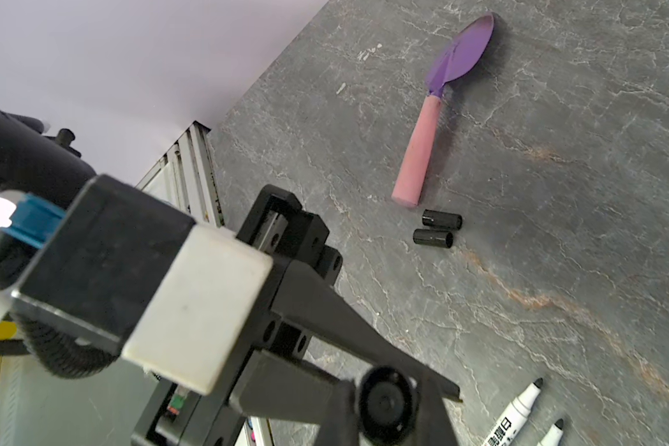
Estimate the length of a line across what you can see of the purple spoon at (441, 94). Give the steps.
Physical size ≈ 19.3 cm
Edge pixels: (395, 201), (474, 21)
Apparent size = sqrt((474 - 395)^2 + (201 - 21)^2) = 197 px
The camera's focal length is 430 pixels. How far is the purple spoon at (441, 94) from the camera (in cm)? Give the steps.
Distance from the camera = focal length * physical size / apparent size = 430 * 19.3 / 197 = 42.1 cm
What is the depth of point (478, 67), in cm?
42.8
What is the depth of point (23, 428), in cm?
64.4
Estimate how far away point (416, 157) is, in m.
0.401
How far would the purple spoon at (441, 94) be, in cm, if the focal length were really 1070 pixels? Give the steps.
Distance from the camera = focal length * physical size / apparent size = 1070 * 19.3 / 197 = 104.8 cm
